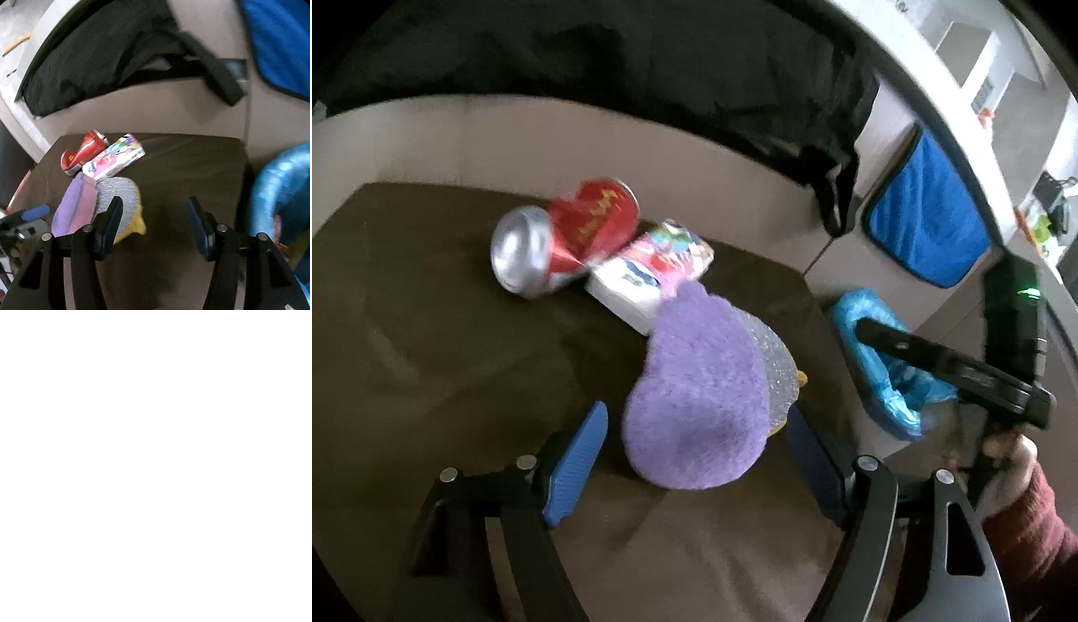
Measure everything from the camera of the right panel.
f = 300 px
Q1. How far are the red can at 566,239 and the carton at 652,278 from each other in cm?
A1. 7

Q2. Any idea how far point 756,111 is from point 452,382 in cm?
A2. 30

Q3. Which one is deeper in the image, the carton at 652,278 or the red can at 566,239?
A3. carton

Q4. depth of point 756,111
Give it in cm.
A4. 21

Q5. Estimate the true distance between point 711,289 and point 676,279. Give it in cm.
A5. 6

